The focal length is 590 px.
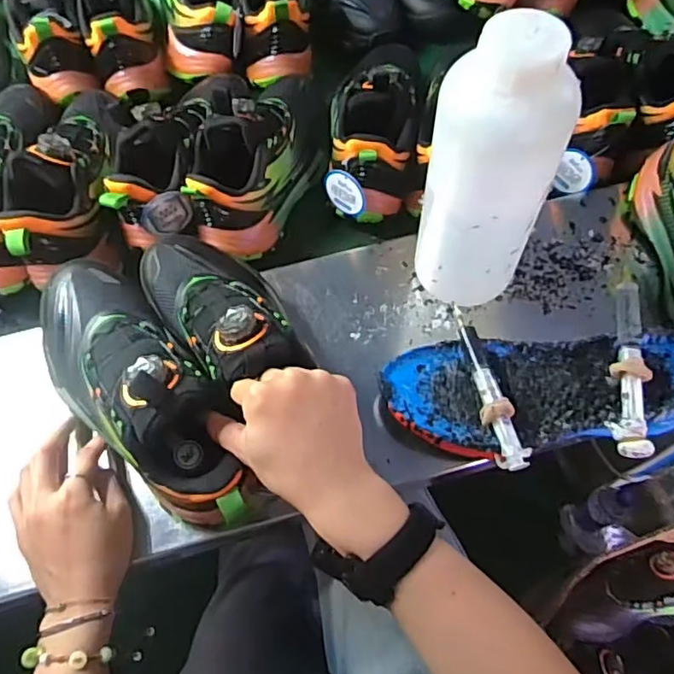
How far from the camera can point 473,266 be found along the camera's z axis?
501mm

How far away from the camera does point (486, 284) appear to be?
523mm

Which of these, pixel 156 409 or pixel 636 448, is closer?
pixel 156 409

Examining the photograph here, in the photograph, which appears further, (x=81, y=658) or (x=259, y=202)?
(x=259, y=202)

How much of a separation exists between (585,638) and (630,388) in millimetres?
512

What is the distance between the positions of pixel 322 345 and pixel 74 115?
383 mm

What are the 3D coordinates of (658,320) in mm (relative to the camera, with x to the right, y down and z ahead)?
(306, -15, 568)

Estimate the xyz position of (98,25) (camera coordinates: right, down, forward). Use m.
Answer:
(-0.249, -0.326, 0.618)

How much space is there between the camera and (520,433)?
490 mm

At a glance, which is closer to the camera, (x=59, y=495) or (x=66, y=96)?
(x=59, y=495)

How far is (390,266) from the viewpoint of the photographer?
58.4 centimetres

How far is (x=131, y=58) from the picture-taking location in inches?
26.69

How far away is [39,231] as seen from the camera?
1.706 ft

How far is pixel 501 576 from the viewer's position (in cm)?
125.2

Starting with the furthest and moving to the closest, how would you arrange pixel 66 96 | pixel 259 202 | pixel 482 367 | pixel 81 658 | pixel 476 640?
pixel 66 96, pixel 259 202, pixel 482 367, pixel 81 658, pixel 476 640

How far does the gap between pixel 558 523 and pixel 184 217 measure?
3.147 ft

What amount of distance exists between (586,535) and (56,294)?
1.051 meters

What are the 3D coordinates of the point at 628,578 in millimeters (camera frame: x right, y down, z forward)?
(407, 337, 830)

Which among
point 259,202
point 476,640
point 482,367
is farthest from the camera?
point 259,202

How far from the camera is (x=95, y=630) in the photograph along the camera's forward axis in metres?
0.410

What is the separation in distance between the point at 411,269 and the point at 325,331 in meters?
0.107

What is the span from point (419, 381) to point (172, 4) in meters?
0.520

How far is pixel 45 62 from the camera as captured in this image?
0.656 meters
